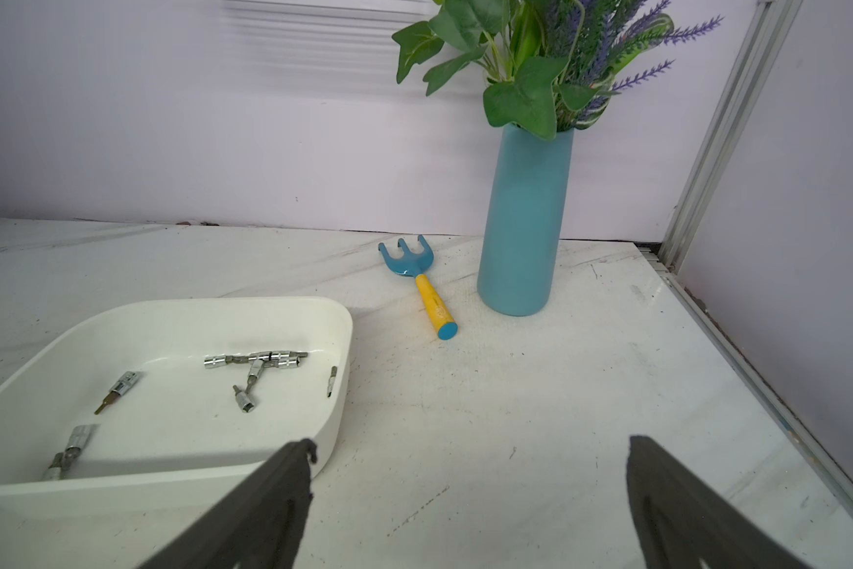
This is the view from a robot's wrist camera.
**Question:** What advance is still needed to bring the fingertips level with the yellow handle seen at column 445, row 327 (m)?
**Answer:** 0.249 m.

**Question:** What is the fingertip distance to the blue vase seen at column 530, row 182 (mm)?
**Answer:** 284 mm.

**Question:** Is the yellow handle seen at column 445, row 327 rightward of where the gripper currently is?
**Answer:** No.

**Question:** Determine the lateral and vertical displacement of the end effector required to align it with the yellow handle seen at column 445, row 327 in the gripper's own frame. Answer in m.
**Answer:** 0.024 m to the left / 0.139 m down.

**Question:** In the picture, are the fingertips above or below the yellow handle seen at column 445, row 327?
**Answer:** Below.

